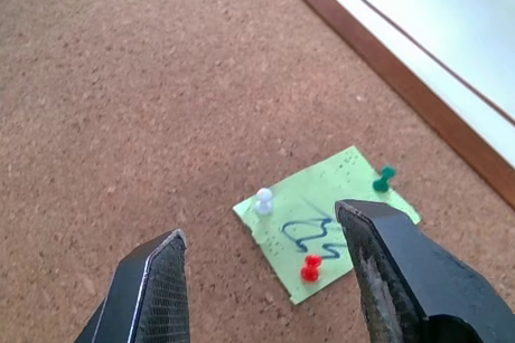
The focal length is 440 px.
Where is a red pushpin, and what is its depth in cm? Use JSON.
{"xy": [310, 272], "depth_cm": 18.9}
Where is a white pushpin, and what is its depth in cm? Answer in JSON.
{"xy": [264, 200], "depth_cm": 20.3}
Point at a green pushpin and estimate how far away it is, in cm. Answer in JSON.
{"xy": [384, 179], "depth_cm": 21.3}
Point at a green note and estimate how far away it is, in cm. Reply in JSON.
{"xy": [326, 221], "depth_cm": 20.4}
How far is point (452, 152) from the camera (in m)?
0.23
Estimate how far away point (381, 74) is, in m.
0.25
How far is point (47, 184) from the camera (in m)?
0.20
